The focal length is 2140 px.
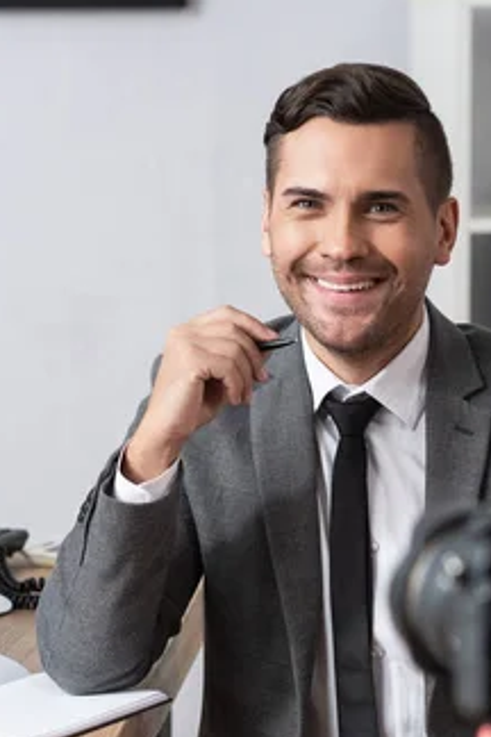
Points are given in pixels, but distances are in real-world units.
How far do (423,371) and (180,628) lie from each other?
0.35m

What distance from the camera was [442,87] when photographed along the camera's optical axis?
3.54m

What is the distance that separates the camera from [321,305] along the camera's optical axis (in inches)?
78.4

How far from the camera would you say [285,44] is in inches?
148

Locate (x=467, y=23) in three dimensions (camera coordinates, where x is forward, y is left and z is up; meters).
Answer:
(3.45, -0.35, 0.55)

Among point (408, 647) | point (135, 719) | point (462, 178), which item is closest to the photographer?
point (408, 647)

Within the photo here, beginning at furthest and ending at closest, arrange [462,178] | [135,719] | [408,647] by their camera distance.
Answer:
1. [462,178]
2. [135,719]
3. [408,647]

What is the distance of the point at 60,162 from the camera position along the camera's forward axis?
376cm

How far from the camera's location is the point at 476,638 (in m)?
0.92

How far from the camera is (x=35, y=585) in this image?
7.53ft

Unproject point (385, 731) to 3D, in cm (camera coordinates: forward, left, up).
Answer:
(196, -13, -33)

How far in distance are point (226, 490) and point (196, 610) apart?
0.31 m

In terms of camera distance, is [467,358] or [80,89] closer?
[467,358]

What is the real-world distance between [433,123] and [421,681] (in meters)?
0.53

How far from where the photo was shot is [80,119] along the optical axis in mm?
3747

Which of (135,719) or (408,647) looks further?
(135,719)

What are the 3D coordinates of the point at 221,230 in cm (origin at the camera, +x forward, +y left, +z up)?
(378, 4, 24)

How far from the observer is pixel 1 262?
377 centimetres

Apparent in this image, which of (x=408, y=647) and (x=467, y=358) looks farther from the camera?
(x=467, y=358)

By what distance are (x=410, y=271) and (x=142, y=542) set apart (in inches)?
14.3

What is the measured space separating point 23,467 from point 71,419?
0.12 m

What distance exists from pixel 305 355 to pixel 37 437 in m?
1.79

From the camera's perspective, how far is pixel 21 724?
1754mm
